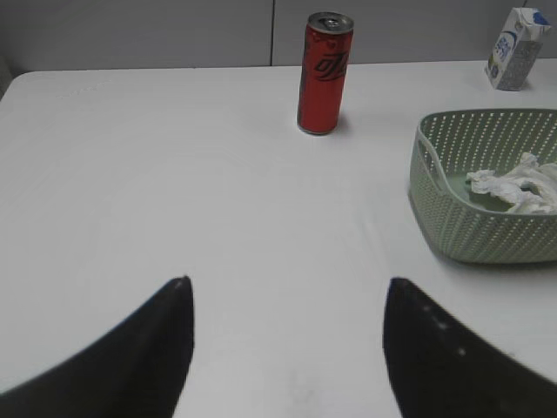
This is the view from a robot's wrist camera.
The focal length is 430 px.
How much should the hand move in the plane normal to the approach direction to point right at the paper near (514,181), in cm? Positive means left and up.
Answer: (-25, -8)
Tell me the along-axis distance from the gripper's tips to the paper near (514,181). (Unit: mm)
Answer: 347
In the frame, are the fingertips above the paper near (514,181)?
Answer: no
